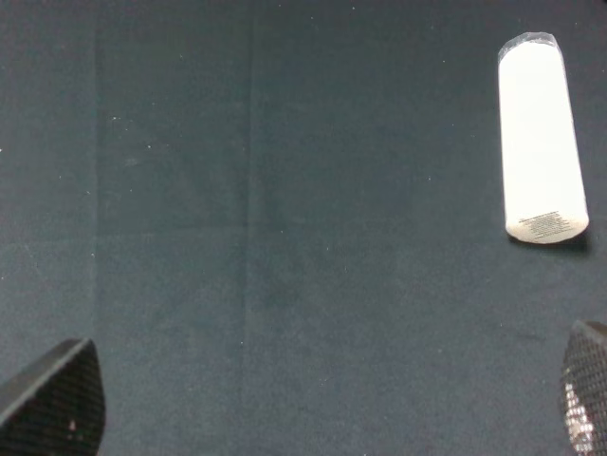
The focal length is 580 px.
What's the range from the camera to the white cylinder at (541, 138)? 40.9 centimeters
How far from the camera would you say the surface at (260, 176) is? 44.3 centimeters
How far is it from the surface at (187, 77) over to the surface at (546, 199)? 30.4 centimeters
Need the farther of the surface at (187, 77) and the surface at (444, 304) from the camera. the surface at (187, 77)
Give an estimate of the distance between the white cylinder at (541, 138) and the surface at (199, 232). 25.1 centimeters
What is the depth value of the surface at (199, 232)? 41.8 centimeters
